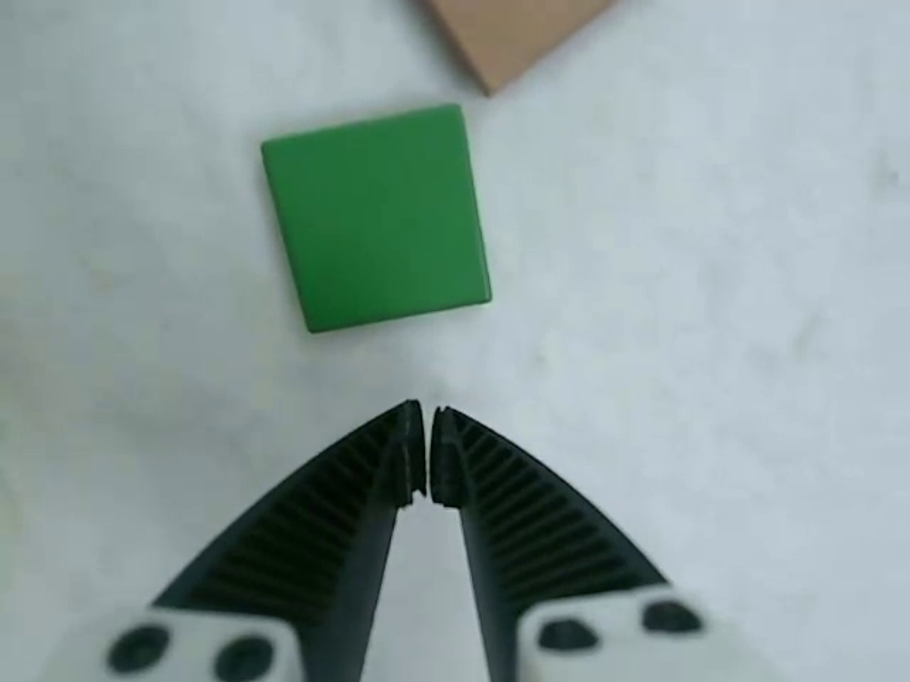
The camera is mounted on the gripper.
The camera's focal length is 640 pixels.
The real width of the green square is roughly 3.5 centimetres.
